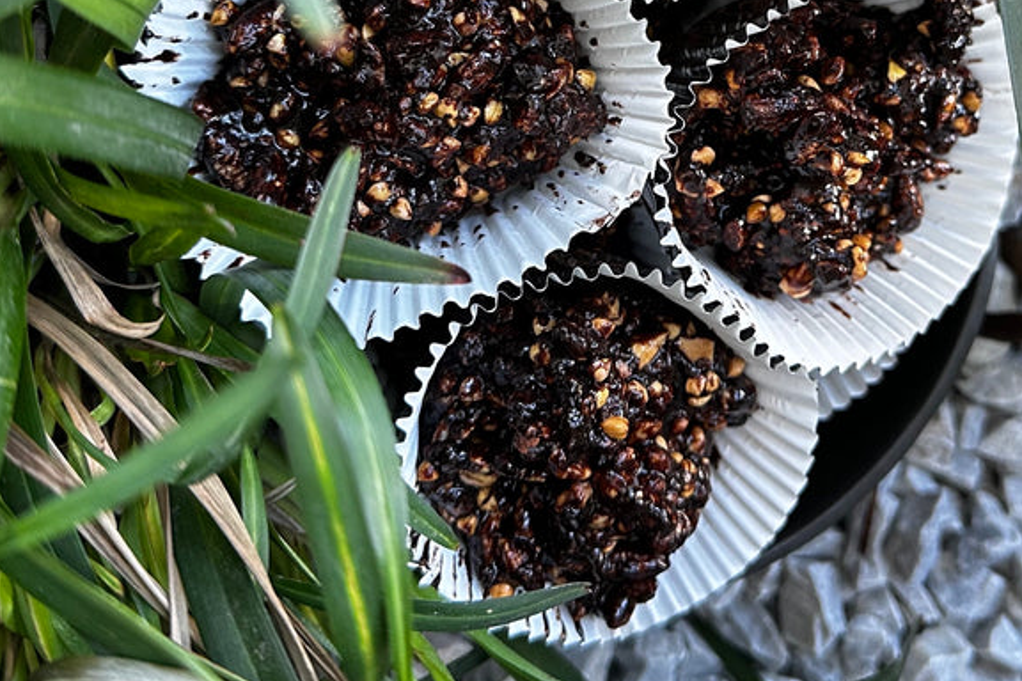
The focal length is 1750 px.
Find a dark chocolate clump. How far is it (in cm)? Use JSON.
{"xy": [398, 91], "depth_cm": 22.5}
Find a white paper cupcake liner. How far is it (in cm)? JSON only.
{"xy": [511, 211], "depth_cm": 24.7}
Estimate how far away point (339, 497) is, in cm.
16.9
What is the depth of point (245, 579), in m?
0.20
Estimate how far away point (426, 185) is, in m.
0.23
